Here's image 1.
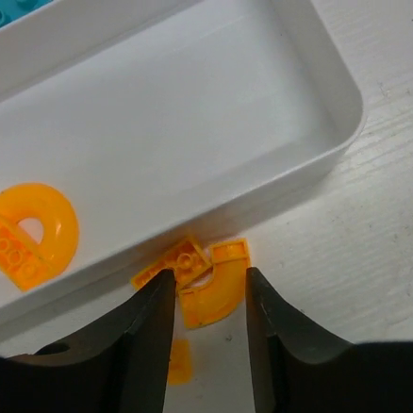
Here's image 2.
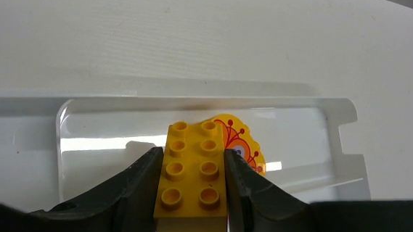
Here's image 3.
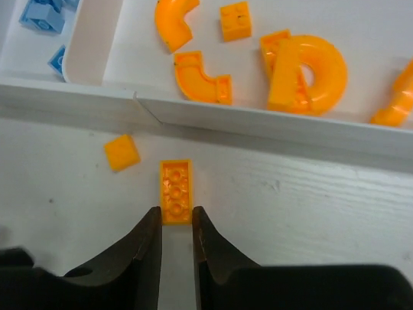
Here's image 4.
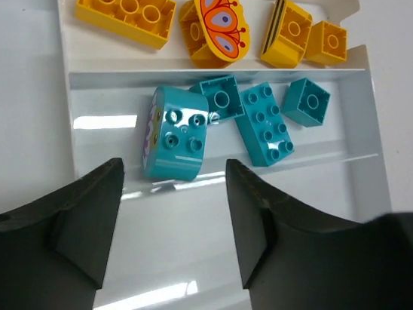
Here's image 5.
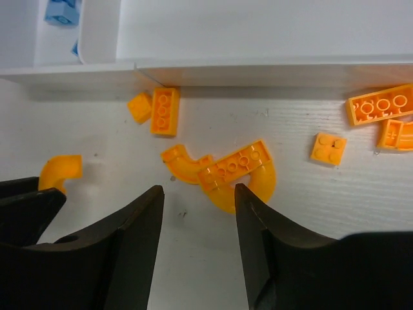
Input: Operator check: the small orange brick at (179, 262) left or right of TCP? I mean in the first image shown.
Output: Left.
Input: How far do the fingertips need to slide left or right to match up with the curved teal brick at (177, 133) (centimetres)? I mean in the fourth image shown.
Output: Left 0.2 cm.
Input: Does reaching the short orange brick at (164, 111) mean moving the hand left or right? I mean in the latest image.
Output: Left.
